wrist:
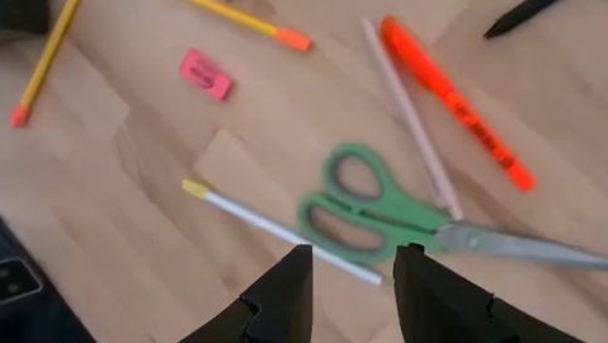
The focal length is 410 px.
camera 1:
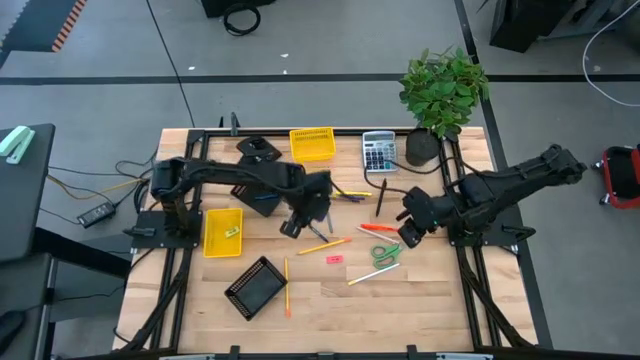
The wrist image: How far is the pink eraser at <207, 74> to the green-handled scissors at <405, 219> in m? 0.182 m
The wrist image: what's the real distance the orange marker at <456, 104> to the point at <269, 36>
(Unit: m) 0.141 m
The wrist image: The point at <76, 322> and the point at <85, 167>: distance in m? 0.151 m
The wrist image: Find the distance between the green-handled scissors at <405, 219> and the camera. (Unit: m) 0.263 m
